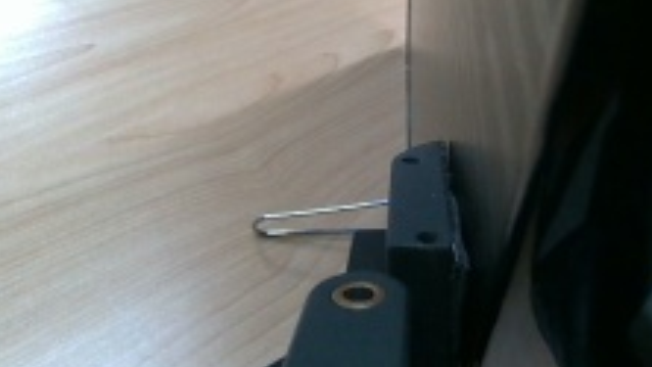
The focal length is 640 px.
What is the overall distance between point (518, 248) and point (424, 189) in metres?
0.04

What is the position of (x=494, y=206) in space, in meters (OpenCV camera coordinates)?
(0.019, 0.003, 0.071)

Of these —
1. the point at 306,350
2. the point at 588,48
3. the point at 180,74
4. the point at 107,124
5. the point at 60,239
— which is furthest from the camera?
the point at 180,74

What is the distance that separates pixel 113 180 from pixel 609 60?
28.1cm

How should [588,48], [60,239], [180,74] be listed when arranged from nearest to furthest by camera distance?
[588,48], [60,239], [180,74]

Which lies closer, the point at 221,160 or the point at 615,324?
the point at 615,324

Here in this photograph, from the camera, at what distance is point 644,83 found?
0.04 metres

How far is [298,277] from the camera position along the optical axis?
0.960 ft

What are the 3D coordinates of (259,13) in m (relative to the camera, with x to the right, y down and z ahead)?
(-0.038, -0.102, 0.390)

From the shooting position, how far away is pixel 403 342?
0.224 feet

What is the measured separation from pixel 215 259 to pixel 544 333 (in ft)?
0.76

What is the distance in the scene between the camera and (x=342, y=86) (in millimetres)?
371

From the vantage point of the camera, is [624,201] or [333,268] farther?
[333,268]

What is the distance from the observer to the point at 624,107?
4.6cm

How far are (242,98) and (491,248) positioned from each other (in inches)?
11.32

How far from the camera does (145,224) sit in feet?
0.95

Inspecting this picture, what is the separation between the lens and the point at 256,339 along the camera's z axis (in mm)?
272

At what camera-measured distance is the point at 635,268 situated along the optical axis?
57 mm

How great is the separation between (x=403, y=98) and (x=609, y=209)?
0.33 metres

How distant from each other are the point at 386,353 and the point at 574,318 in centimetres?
2.0

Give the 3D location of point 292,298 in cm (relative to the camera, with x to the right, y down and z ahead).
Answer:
(-1.4, 5.0, 28.5)

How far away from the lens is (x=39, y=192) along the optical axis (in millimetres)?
290

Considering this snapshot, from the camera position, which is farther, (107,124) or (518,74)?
(107,124)
